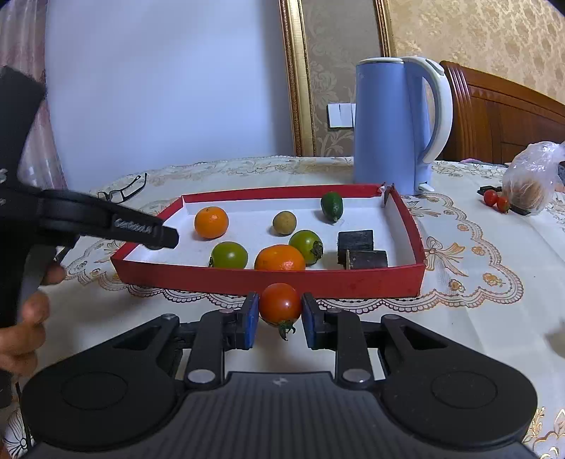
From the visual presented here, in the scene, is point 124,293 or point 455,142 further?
point 455,142

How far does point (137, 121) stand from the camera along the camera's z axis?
981mm

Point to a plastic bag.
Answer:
(531,180)

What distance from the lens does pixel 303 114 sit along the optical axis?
871 mm

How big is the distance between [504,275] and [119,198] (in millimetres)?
762

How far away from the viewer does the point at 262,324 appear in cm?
20.3

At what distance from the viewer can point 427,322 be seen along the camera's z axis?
0.18 metres

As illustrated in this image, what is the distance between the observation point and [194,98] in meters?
0.94

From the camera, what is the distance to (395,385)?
0.05 metres

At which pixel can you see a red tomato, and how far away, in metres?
(281, 305), 0.121 metres

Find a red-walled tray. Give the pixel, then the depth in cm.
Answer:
(339, 281), 20.5 cm

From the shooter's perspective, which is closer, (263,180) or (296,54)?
(263,180)

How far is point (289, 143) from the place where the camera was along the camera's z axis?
1022mm

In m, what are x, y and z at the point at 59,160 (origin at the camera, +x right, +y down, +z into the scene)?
(-1.194, -0.407, 1.017)

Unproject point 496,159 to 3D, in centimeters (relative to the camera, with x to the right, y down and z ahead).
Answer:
(94.1, -32.8, 82.4)

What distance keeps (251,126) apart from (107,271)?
0.86 metres

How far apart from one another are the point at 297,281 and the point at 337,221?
0.15m

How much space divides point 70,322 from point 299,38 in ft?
3.26

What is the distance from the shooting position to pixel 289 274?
0.685ft

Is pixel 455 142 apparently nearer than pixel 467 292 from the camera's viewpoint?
No
